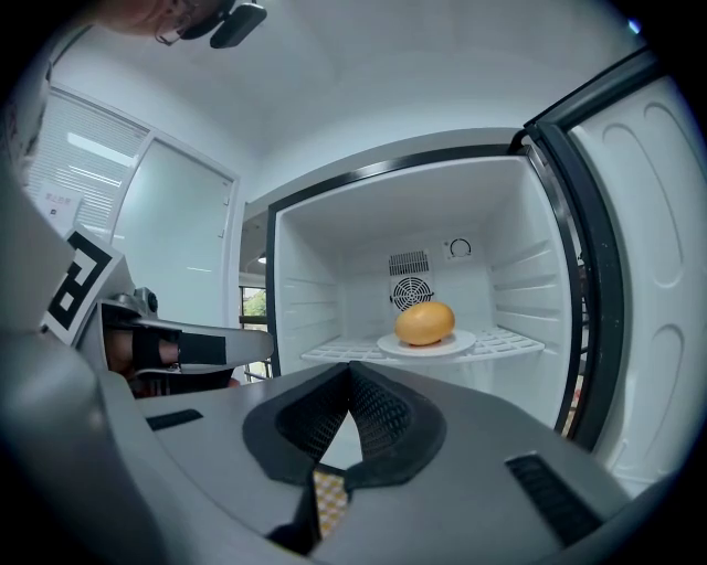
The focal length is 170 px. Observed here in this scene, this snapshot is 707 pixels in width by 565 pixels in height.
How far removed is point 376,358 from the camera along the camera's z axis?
22.5cm

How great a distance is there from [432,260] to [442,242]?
0.05 meters

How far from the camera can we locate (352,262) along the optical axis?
1.375 feet

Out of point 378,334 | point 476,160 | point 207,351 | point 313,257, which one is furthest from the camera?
point 378,334

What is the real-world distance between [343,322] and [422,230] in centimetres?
29.1

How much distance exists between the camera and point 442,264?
346 mm

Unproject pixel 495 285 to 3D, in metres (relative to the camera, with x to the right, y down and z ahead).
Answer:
(0.287, 0.010, 0.277)

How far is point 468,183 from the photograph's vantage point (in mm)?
191

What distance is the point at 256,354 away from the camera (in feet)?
0.36

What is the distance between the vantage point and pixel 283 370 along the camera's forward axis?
0.723 feet

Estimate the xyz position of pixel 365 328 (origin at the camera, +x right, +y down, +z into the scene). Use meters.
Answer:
(0.029, 0.117, 0.397)

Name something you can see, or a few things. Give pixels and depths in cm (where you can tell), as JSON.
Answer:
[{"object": "wire shelf", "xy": [507, 347]}, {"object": "fridge door", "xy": [651, 297]}, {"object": "white plate", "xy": [426, 351], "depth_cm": 20.6}]

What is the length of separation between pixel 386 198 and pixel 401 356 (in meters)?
0.23

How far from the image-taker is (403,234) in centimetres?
37.3

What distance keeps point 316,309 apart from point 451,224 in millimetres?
334

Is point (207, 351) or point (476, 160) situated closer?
point (207, 351)

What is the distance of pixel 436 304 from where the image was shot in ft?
0.76
